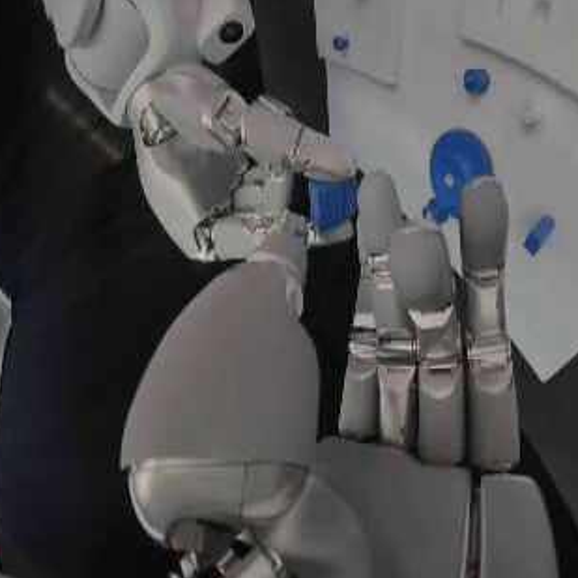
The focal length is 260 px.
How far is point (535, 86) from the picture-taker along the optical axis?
7.7cm

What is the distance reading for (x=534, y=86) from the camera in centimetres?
7.9

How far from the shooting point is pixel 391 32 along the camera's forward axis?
0.511 ft

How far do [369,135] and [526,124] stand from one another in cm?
17.9

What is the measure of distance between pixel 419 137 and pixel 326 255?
586 mm

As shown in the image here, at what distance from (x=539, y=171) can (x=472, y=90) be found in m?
0.059

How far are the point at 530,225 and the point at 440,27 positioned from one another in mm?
128

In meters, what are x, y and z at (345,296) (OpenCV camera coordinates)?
(0.155, 0.016, 0.691)

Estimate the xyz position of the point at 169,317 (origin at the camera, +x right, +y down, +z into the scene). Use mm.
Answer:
(-379, 68, 766)

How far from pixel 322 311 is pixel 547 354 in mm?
568

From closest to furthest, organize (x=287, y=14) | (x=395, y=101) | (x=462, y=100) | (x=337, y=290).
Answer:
(x=462, y=100) → (x=395, y=101) → (x=287, y=14) → (x=337, y=290)

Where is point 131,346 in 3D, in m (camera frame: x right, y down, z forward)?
(-0.506, 0.141, 0.734)

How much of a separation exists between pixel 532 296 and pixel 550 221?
52 mm

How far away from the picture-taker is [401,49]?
162 millimetres

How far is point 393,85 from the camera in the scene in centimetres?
18.8

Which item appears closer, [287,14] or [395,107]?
[395,107]

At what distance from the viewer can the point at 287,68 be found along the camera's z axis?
1.322 ft

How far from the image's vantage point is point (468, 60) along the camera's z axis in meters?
0.113

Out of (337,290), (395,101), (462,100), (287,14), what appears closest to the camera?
(462,100)

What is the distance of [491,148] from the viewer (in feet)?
0.411

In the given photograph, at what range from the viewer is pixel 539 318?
124 mm

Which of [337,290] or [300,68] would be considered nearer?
[300,68]

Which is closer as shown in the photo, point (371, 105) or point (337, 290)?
point (371, 105)
